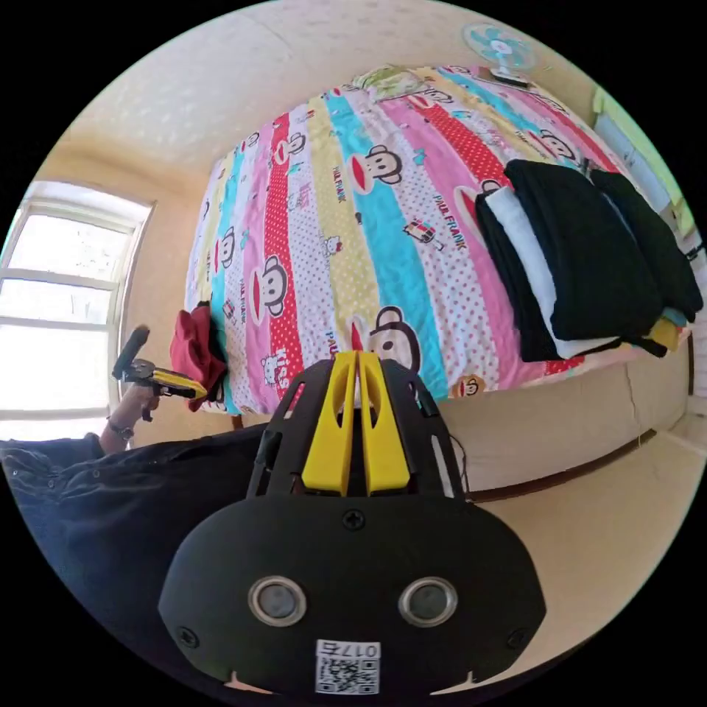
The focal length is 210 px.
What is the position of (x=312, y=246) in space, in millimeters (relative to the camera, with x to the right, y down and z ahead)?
(-102, -304, 499)

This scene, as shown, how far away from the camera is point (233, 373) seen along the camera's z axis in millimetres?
640

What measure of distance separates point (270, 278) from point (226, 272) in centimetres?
28.6

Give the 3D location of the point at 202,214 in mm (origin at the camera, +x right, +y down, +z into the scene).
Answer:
(-843, -829, 815)

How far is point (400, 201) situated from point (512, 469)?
4.324 feet

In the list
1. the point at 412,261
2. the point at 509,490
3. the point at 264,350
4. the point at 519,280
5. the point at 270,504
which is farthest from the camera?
the point at 509,490

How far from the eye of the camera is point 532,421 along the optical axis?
2.621ft

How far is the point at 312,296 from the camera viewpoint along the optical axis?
0.50 meters

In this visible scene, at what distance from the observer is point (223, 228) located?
2.322ft

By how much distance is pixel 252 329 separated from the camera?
59.7 cm

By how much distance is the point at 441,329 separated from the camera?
38.3 centimetres

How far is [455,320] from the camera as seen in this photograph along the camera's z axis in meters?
0.37

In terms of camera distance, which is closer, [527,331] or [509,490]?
[527,331]

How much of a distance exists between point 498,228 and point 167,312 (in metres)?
1.65

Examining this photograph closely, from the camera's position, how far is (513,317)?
325 mm

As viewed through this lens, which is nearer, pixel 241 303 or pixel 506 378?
pixel 506 378

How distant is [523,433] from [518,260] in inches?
38.45

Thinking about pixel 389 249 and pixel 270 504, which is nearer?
pixel 270 504

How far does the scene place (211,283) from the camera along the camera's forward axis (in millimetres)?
722

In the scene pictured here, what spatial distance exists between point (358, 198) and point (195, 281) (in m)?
0.83

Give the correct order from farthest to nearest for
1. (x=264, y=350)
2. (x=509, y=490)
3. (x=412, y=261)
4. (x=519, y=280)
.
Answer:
(x=509, y=490), (x=264, y=350), (x=412, y=261), (x=519, y=280)

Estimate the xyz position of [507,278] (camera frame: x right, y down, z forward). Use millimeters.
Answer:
(299, -157, 309)

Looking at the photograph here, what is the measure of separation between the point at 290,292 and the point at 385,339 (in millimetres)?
293
